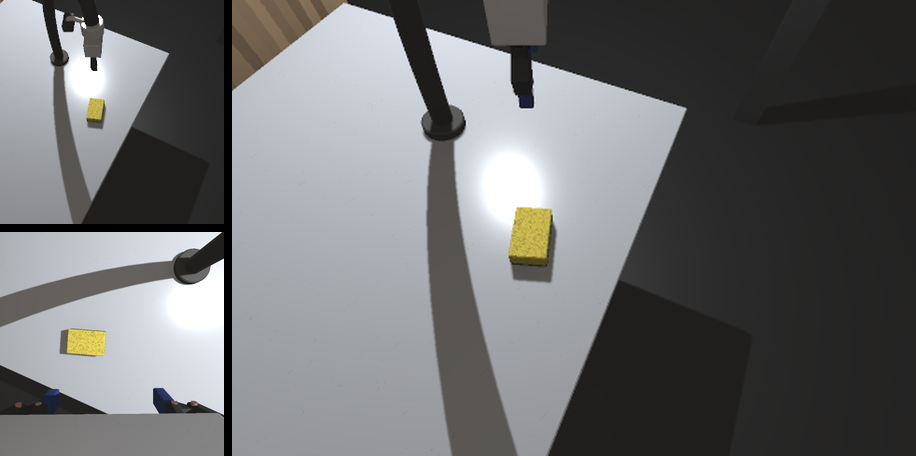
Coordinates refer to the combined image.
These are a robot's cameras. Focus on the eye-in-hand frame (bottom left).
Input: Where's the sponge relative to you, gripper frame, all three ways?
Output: 52 millimetres left; 21 millimetres up; 275 millimetres forward.
